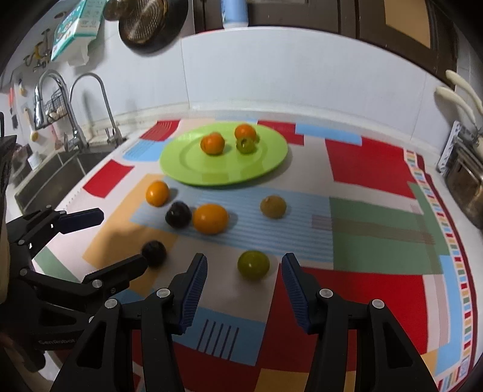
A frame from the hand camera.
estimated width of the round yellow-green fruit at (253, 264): 2.8 centimeters
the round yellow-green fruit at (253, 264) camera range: 14.7 centimeters
